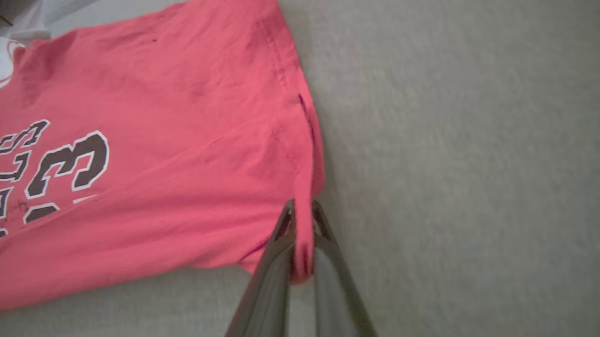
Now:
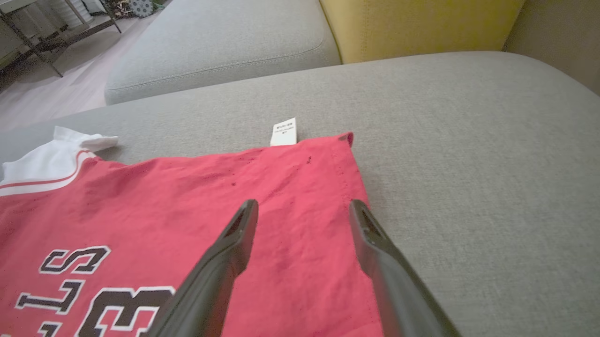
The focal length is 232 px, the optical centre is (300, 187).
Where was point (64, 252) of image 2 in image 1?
[13, 135]
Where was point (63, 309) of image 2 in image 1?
[16, 177]
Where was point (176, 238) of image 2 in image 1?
[104, 98]
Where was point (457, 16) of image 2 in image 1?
out of view
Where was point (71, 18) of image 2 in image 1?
out of view
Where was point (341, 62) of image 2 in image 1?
out of view
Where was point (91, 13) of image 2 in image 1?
out of view
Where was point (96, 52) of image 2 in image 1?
out of view
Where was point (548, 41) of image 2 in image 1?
out of view
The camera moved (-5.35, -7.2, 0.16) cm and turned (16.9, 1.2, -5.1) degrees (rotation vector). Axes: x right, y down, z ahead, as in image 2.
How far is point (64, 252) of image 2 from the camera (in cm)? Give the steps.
In image 1: (13, 135)
Lens distortion: too large to triangulate
Depth by eye ≈ 19.8 cm
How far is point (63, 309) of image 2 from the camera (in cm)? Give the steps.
In image 1: (16, 177)
Lens distortion: too large to triangulate
Depth by eye ≈ 17.0 cm
